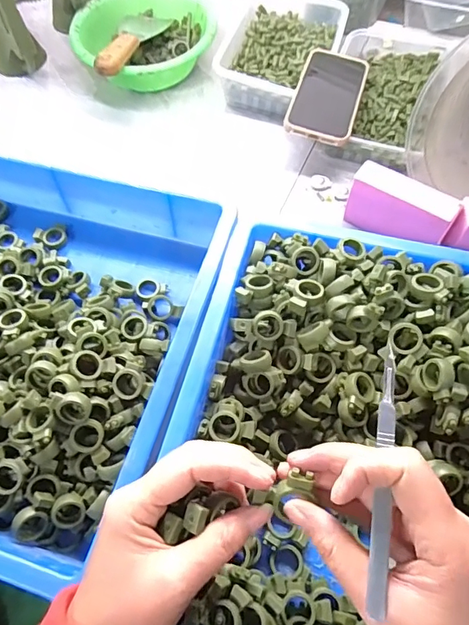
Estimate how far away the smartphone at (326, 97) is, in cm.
54.7
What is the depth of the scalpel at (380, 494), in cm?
23.3
